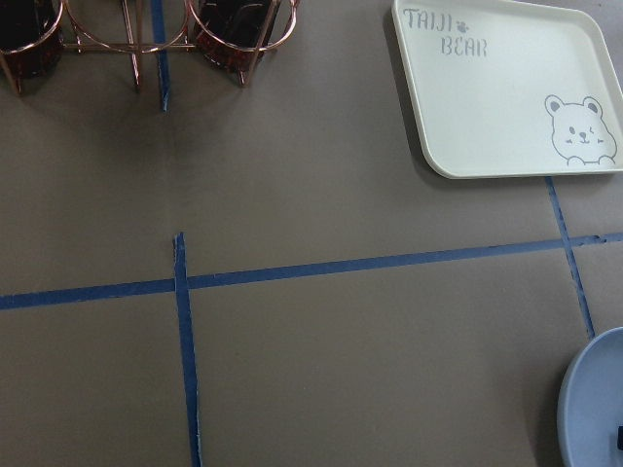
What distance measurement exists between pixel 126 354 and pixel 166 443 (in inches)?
2.71

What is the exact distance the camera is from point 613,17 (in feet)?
2.02

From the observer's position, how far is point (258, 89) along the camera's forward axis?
41.2cm

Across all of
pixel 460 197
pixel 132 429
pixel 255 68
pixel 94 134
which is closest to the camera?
pixel 132 429

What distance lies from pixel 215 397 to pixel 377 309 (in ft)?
0.50

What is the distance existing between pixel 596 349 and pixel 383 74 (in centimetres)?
34.4

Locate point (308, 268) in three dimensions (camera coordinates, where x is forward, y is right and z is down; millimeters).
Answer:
(385, -3, 27)

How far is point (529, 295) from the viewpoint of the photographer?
0.45m

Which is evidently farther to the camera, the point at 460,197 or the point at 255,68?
the point at 460,197

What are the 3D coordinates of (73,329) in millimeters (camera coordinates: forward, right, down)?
(318, -168, 66)

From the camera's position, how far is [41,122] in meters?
0.34

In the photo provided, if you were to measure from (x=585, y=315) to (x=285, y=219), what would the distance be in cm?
33.2

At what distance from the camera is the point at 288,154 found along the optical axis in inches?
15.96

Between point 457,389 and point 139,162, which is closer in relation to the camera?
point 139,162

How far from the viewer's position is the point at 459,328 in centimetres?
41.8

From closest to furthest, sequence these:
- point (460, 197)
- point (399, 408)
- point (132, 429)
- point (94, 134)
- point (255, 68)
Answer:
point (132, 429) < point (94, 134) < point (399, 408) < point (255, 68) < point (460, 197)

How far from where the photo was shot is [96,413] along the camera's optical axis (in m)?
0.31

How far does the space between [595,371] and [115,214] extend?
0.47 metres

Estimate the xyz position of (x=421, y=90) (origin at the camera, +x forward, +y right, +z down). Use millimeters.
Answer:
(471, 114, -151)

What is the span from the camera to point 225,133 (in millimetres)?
391

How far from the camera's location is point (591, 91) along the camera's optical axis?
1.825 ft

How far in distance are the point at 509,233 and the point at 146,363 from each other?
362 millimetres

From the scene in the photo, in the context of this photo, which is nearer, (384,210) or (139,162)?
(139,162)
